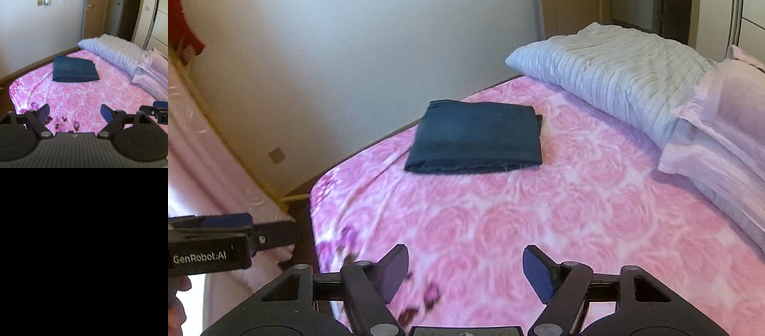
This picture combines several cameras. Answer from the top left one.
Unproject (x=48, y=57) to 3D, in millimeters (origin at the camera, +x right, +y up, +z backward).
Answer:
(-637, 481, -1672)

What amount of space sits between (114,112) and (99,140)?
5.0 centimetres

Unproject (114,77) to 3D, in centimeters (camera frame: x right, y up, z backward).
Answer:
(23.6, 4.9, -72.7)

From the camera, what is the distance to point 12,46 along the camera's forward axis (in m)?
1.048

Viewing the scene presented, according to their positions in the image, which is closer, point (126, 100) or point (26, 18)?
point (126, 100)

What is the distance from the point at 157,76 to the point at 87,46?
69.9cm

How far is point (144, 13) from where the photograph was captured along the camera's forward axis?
1.306 metres

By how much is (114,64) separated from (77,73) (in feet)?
1.292

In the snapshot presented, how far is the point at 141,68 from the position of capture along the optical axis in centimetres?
69.0

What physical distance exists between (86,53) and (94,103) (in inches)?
20.36

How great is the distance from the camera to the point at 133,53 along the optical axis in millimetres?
793

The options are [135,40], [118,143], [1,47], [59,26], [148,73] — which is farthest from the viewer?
[135,40]

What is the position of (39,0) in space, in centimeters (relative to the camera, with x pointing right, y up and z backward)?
(-57.1, 113.7, -88.0)

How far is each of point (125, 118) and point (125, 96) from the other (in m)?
0.578

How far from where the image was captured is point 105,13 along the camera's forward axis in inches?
73.03

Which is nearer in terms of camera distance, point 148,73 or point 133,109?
point 133,109

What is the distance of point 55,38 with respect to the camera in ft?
4.990

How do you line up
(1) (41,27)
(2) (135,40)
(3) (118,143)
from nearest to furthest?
(3) (118,143) → (1) (41,27) → (2) (135,40)

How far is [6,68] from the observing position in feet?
3.738

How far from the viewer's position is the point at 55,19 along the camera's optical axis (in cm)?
126.8

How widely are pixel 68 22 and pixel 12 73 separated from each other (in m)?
1.270

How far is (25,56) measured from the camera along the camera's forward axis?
1.308 meters

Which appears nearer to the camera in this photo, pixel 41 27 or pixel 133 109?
pixel 133 109
